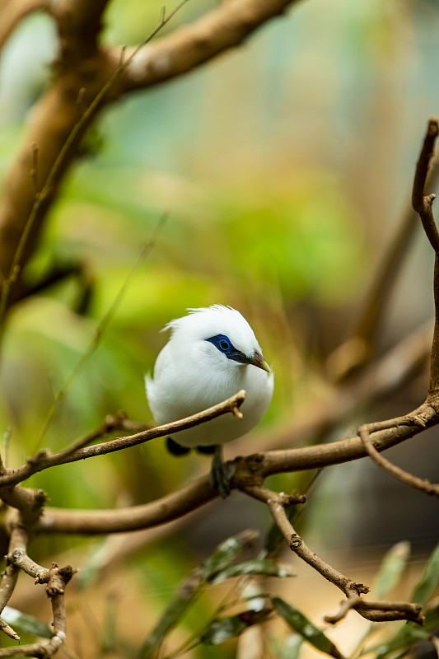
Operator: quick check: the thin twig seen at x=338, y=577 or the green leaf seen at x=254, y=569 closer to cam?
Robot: the thin twig
